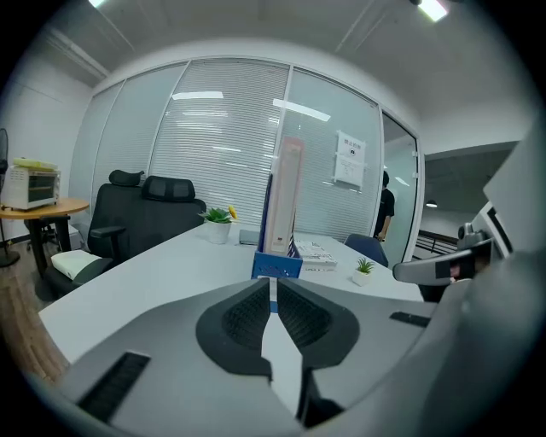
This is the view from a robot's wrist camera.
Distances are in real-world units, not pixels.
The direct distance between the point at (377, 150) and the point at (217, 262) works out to 1.663 meters.
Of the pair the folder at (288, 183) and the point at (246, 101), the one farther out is the point at (246, 101).
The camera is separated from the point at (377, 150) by 1.035 meters.
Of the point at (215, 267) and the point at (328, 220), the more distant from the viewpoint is the point at (328, 220).
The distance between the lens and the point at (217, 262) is 0.370 meters.
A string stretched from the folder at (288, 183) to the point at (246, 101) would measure 1.155 meters.
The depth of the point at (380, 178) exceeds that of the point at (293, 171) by 0.877 meters.
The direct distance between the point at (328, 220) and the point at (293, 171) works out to 0.994 meters.
